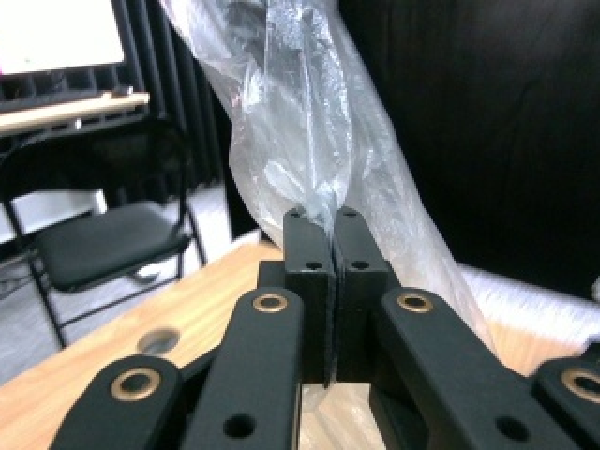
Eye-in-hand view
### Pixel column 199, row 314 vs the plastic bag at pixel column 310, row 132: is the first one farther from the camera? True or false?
True.

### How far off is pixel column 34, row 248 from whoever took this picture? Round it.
108 cm.

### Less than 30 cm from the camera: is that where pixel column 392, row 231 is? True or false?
True.

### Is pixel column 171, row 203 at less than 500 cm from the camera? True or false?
True.

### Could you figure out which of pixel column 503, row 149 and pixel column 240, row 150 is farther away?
Pixel column 503, row 149.

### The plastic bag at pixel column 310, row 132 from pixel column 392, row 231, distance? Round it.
4 cm.

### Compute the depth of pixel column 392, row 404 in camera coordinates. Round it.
8 cm.

